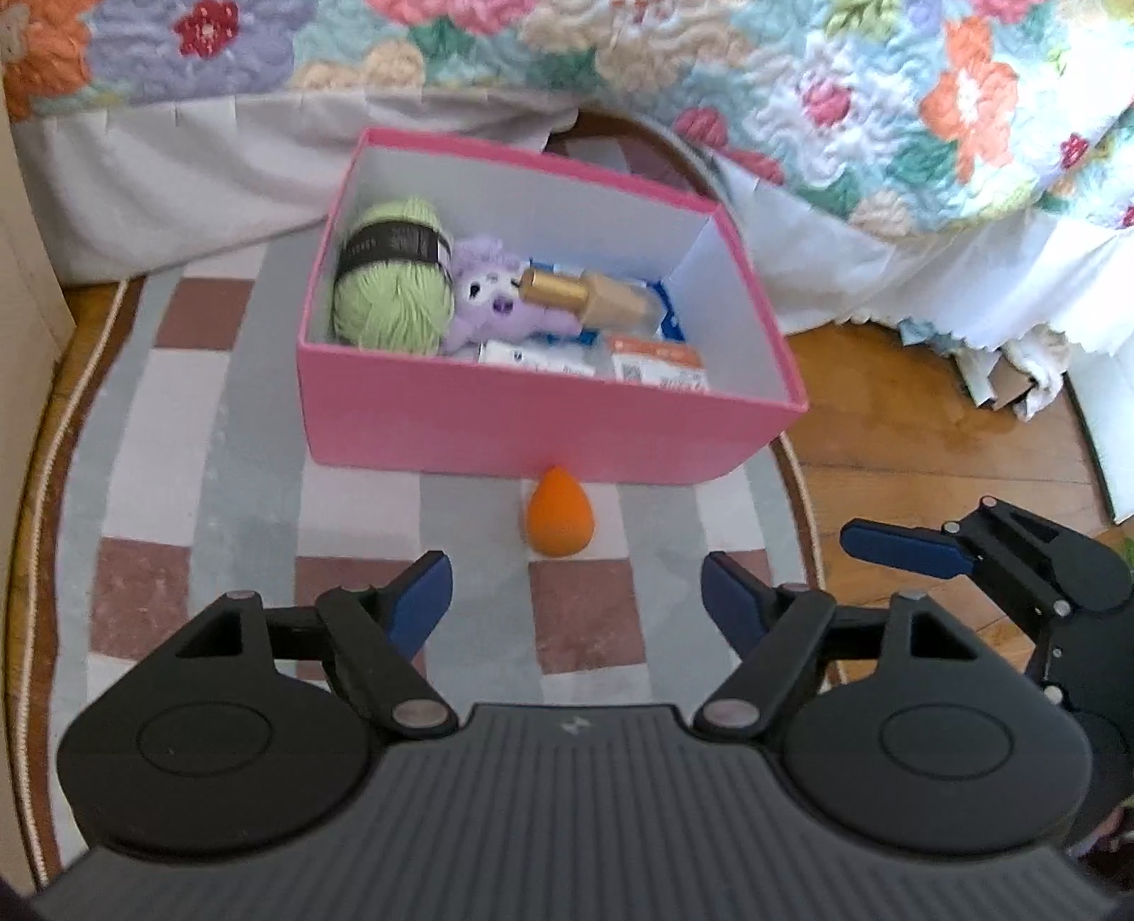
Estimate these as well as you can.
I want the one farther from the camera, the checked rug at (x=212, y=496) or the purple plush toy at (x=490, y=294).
purple plush toy

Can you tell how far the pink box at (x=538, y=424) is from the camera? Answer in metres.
0.274

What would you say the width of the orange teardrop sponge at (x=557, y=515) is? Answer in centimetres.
4.0

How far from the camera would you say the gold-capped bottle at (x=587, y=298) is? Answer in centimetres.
36.4

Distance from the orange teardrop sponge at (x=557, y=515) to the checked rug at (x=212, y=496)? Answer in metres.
0.201

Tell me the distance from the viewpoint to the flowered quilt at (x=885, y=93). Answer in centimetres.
28.0

